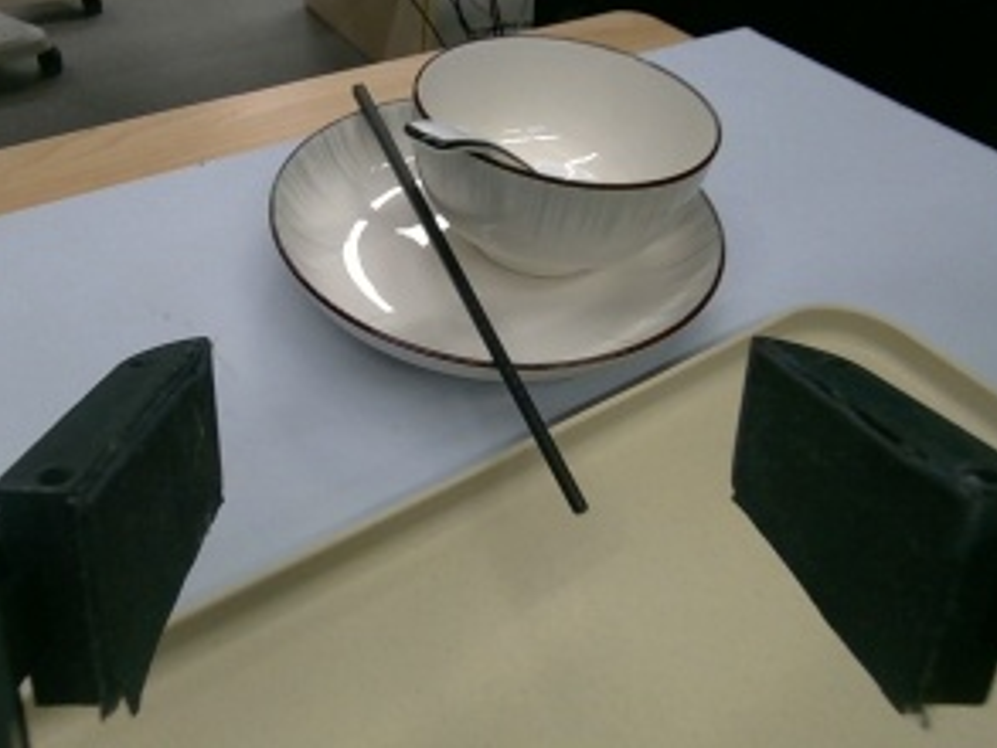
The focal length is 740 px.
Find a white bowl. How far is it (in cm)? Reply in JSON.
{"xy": [603, 120], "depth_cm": 31.5}
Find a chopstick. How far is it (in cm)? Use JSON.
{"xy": [358, 90], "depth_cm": 34.2}
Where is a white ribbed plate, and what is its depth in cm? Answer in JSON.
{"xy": [573, 321], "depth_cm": 28.5}
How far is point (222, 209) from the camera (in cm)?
33.6
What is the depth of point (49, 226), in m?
0.323
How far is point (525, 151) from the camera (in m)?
0.318
